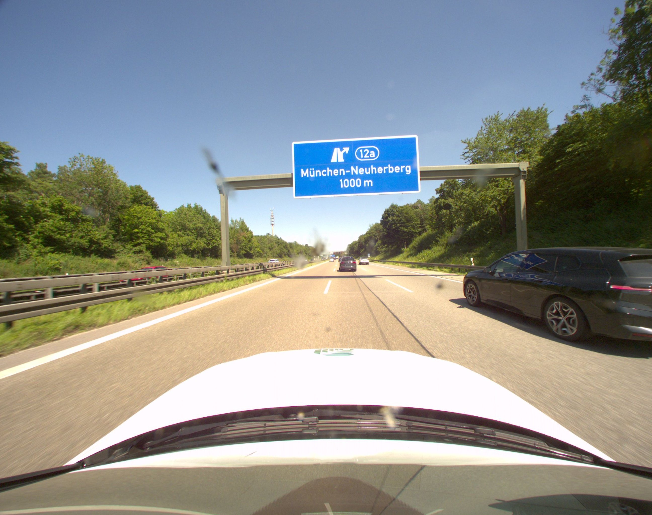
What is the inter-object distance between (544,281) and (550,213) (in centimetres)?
2823

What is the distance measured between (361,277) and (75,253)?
119 feet

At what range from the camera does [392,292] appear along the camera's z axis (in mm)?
10446

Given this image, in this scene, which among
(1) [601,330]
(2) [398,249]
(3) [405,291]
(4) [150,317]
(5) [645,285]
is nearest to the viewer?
(5) [645,285]

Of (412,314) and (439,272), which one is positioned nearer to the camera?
(412,314)

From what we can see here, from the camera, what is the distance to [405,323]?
18.5 feet

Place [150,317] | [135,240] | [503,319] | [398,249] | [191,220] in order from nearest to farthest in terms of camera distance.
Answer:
[503,319]
[150,317]
[135,240]
[191,220]
[398,249]

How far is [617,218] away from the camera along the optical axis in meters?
17.0

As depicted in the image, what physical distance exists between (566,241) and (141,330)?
24.4m

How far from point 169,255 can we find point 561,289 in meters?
55.5

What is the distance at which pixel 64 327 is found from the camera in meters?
4.96

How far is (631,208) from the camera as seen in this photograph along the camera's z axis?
16.8 metres

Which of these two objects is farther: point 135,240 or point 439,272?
point 135,240

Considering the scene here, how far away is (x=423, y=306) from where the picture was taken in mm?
7298

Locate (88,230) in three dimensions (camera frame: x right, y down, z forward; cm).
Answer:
(-3104, -328, 3126)

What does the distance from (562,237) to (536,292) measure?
18.9 meters

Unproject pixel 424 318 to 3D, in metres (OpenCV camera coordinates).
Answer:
(2.32, 1.52, 6.01)

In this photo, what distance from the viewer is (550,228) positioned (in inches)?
819

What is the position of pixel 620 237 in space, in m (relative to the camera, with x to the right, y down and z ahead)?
(17.09, -1.10, 14.36)

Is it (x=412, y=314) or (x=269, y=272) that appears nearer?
(x=412, y=314)

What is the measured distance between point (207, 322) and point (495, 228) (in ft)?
105

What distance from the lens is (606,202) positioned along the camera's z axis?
16.8 m

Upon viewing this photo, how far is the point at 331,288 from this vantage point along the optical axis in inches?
482
